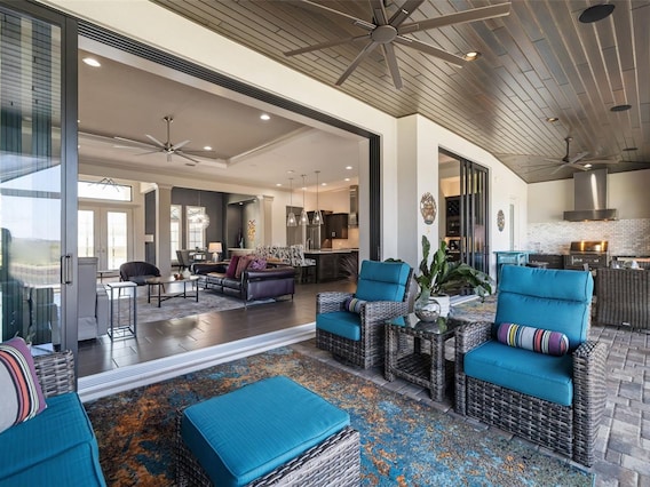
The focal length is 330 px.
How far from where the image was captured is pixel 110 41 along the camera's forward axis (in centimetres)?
272

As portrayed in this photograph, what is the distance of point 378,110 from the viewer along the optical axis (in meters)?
4.98

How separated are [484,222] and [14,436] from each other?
7.91 meters

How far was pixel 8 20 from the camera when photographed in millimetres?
2308

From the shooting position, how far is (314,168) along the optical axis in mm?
8574

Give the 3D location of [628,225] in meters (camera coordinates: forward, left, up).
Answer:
(8.54, -8.19, 0.48)

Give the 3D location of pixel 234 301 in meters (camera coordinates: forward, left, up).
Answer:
(6.46, 1.75, -1.12)

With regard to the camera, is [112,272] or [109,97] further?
[112,272]

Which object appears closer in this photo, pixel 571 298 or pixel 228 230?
pixel 571 298

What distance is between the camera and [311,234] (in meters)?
12.9

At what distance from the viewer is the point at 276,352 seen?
142 inches

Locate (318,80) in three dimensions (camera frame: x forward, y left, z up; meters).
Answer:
(4.14, 0.07, 2.04)

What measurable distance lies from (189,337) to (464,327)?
318 centimetres

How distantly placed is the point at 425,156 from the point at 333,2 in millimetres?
3012

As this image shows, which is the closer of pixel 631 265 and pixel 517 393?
pixel 517 393

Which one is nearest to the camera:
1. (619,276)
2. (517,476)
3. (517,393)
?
(517,476)

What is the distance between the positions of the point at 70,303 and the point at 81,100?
3.69m

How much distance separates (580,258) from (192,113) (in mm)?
9990

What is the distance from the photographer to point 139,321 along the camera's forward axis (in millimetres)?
4894

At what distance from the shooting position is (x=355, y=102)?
4.63 meters

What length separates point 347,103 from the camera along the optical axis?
4.51 m

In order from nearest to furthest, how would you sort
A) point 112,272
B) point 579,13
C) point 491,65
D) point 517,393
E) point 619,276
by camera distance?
point 517,393 → point 579,13 → point 491,65 → point 619,276 → point 112,272

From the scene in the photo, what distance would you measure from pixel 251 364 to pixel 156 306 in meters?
3.50
